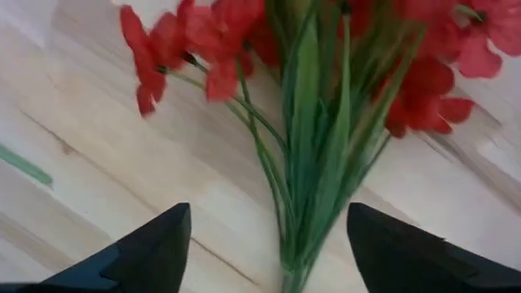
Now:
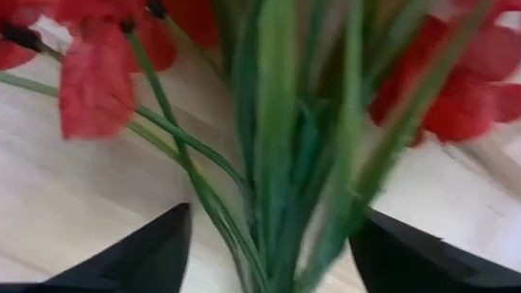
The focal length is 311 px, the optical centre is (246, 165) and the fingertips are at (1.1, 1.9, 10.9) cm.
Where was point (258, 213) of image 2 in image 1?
[291, 169]
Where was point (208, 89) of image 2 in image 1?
[270, 89]
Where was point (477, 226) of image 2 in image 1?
[467, 220]
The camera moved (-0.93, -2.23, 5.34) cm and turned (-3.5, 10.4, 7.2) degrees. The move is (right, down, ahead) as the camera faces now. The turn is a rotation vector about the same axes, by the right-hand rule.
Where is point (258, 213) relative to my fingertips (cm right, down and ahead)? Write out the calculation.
Match in image 1: (291, 169)
Lens distortion: small
Corrected for the turn = (291, 169) rotated by (3.5, -10.4, -7.2) degrees = (233, 148)
Shift in y = 148 − 213 = -65 px
Pixels from centre = 148 − 165 = -17 px
Depth = (focal length × move down − pixels from centre × move ahead) ÷ shift = (311 × (-2.23) − (-17) × 5.34) ÷ (-65) = (-693.53 − (-90.78)) ÷ (-65) = -602.75 ÷ (-65) = 9.3 cm
Right of the camera = (x − centre x) × depth ÷ focal length = (258 − 246) × 9.3 ÷ 311 = 0.4 cm
Down from the camera = (y − centre y) × depth ÷ focal length = (213 − 165) × 9.3 ÷ 311 = 1.4 cm
Offset = (right, down, depth) − fingertips = (0.4, 1.4, 9.3) − (1.1, 1.9, 10.9) = (-0.7, -0.5, -1.6) cm
Would closing now pinch that exact spot? yes
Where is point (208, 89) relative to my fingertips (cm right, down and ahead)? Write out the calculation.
Match in image 1: (270, 89)
Lens distortion: small
Corrected for the turn = (270, 89) rotated by (3.5, -10.4, -7.2) degrees = (202, 69)
Shift in y = 69 − 89 = -20 px
Pixels from centre = 69 − 165 = -96 px
Depth = (focal length × move down − pixels from centre × move ahead) ÷ shift = (311 × (-2.23) − (-96) × 5.34) ÷ (-20) = (-693.53 − (-512.64)) ÷ (-20) = -180.89 ÷ (-20) = 9.0 cm
Right of the camera = (x − centre x) × depth ÷ focal length = (208 − 246) × 9.0 ÷ 311 = -1.1 cm
Down from the camera = (y − centre y) × depth ÷ focal length = (89 − 165) × 9.0 ÷ 311 = -2.2 cm
Offset = (right, down, depth) − fingertips = (-1.1, -2.2, 9.0) − (1.1, 1.9, 10.9) = (-2.2, -4.1, -1.9) cm
Would closing now pinch that exact spot? no
